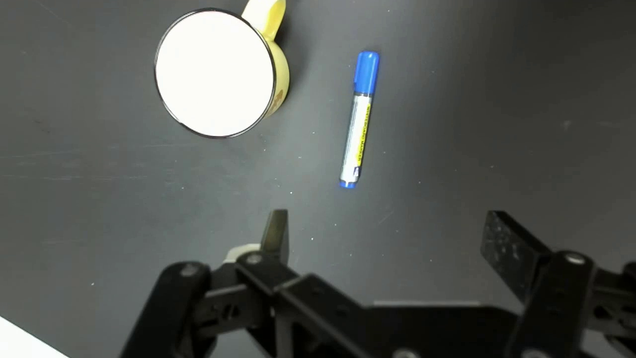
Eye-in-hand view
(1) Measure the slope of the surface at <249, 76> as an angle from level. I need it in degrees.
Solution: 1°
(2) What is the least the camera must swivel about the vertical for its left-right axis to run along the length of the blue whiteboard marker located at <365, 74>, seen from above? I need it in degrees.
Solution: 83°
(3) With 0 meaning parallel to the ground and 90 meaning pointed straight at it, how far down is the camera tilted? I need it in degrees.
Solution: 73°
